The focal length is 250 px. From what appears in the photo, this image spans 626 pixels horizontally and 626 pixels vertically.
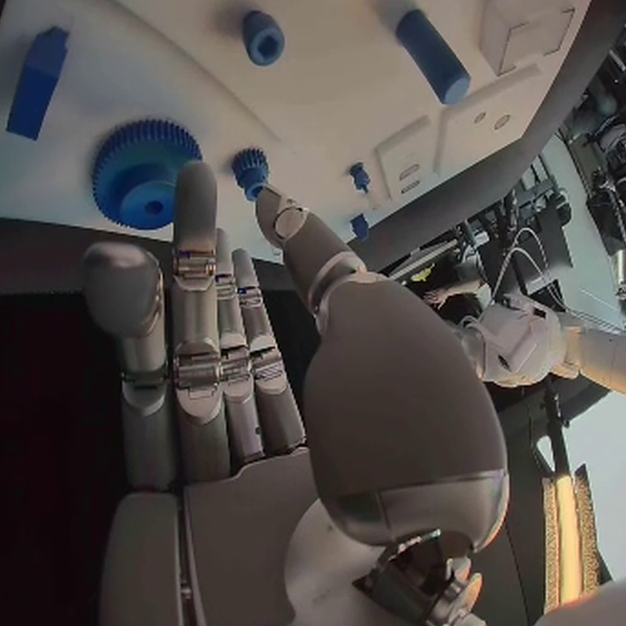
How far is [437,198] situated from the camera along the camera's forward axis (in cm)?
36.0

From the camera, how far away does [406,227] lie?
432 millimetres

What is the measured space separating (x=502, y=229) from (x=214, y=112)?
3.056ft

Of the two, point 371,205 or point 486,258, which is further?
point 486,258

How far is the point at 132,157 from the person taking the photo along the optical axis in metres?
0.09

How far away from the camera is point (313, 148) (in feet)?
0.51

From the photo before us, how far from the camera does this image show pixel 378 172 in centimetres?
22.3

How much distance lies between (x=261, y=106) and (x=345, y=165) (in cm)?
10.7

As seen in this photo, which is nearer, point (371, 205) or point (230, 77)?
point (230, 77)

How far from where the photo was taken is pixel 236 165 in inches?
5.40

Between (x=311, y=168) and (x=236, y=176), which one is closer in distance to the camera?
(x=236, y=176)

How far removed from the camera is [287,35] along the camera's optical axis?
0.249 feet

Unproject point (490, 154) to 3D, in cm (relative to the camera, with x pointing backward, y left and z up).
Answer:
(-26.8, -25.2, 17.9)

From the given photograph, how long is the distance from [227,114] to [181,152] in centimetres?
2.9

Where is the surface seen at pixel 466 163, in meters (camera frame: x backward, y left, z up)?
(-0.268, -0.205, 0.159)

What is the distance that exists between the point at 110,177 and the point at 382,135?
0.613 feet

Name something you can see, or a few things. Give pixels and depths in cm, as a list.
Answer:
- toothed blue gear (145, 170): 9.3 cm

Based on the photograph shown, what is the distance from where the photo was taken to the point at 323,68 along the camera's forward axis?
96 mm
